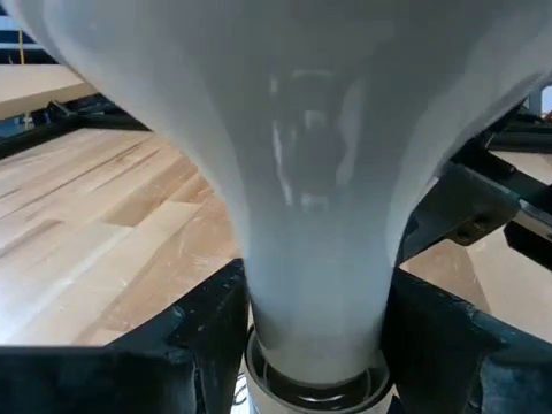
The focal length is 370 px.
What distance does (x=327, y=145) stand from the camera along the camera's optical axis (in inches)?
2.09

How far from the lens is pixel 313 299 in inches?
2.81

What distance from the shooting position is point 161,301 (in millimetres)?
229

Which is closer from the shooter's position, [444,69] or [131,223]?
[444,69]

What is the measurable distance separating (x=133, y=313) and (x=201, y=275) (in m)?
0.051

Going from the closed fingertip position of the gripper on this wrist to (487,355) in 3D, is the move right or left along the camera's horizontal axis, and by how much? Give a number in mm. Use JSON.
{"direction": "right", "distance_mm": 25}

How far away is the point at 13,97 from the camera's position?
572 mm

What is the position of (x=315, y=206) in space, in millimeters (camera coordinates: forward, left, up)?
(60, -6, 0)

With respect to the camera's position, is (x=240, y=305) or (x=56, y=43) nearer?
(x=56, y=43)

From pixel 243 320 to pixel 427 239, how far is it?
9.2cm

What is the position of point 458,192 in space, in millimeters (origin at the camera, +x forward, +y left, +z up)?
(145, -70, 6)

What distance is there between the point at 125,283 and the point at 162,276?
0.079 feet

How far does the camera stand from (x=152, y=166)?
1.442 ft

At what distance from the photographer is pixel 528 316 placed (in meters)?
0.223

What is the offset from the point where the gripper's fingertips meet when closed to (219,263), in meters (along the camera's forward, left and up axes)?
(0.156, 0.048, -0.021)

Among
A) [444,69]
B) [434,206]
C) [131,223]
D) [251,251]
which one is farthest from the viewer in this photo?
[131,223]

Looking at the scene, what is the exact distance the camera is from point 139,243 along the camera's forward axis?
0.948 feet

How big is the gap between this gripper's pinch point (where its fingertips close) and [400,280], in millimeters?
32

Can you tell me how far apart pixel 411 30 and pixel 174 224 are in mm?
293

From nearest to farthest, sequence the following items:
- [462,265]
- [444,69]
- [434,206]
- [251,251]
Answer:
1. [444,69]
2. [251,251]
3. [434,206]
4. [462,265]

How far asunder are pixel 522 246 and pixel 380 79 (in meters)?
0.167

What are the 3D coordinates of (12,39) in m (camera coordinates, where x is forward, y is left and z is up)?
(1.747, 1.273, 0.806)

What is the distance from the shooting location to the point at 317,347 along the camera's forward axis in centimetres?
7.8

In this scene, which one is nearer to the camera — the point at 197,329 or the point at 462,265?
the point at 197,329

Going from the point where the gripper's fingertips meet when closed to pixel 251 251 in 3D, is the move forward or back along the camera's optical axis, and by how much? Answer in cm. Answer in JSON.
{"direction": "back", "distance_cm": 3.8}

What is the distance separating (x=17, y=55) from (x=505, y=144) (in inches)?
81.81

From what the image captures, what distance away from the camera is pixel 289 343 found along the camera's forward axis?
0.080m
